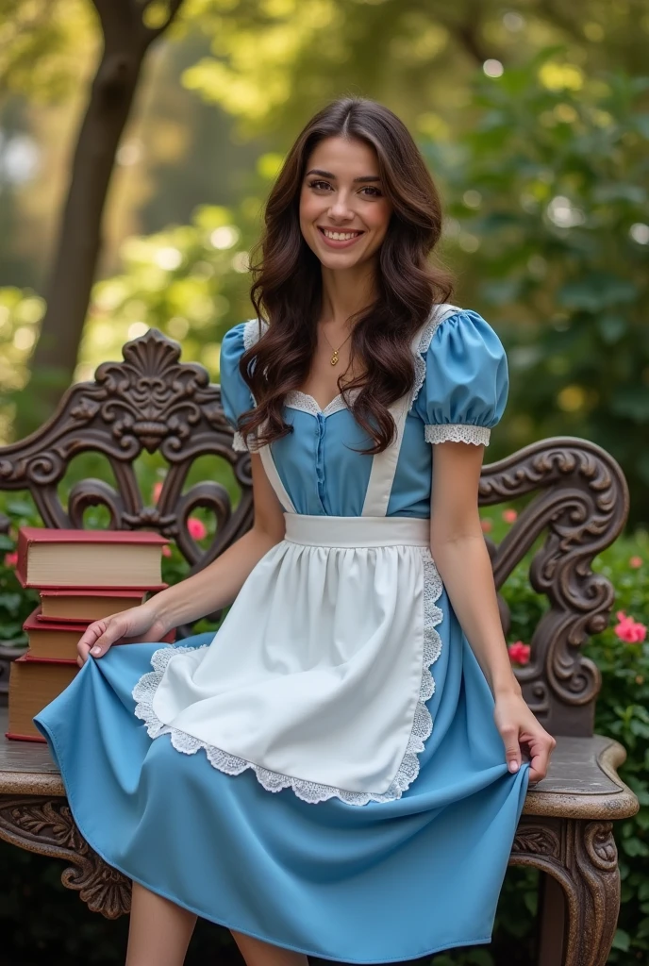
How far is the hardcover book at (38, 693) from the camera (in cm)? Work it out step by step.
Endpoints: (26, 654), (26, 740)
Real size: about 18.1 cm
Apparent size = 740 - 654 = 86 px
Focal length: about 1180 px
Distance = focal length * real size / apparent size = 1180 * 18.1 / 86 = 248.3 cm
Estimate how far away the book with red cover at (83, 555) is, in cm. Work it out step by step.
Endpoints: (18, 557), (161, 562)
Real size: about 30.3 cm
Apparent size = sqrt((161 - 18)^2 + (562 - 557)^2) = 143 px
Distance = focal length * real size / apparent size = 1180 * 30.3 / 143 = 250.0 cm
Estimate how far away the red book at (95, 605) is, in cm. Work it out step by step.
Endpoints: (39, 592), (166, 588)
Real size: about 26.8 cm
Apparent size = sqrt((166 - 39)^2 + (592 - 588)^2) = 127 px
Distance = focal length * real size / apparent size = 1180 * 26.8 / 127 = 249.0 cm
